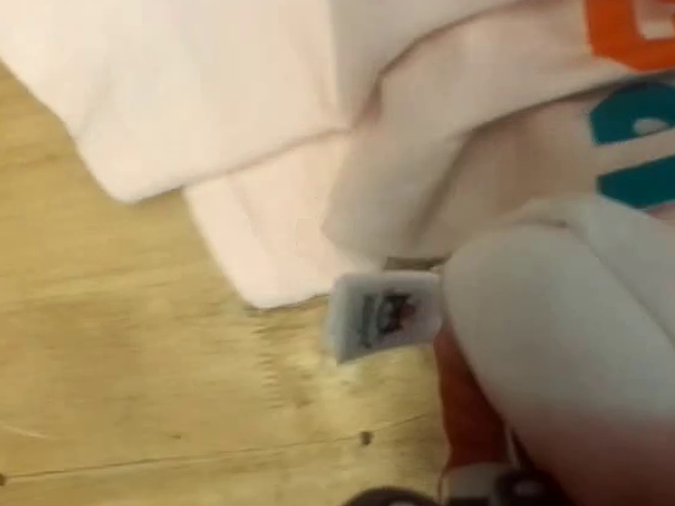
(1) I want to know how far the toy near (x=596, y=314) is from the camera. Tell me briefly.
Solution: Roughly 13.6 centimetres.
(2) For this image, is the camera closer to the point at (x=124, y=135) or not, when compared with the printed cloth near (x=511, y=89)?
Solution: No
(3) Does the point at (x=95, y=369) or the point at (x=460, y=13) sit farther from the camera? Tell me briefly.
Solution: The point at (x=95, y=369) is the farther one.
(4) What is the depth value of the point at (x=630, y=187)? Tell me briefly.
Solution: Around 27.7 centimetres.
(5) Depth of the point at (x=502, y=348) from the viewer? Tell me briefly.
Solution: About 14.3 centimetres.
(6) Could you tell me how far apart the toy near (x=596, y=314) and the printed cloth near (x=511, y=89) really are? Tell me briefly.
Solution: I get 15.4 centimetres.
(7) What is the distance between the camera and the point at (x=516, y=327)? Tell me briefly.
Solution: About 14.3 centimetres from the camera.
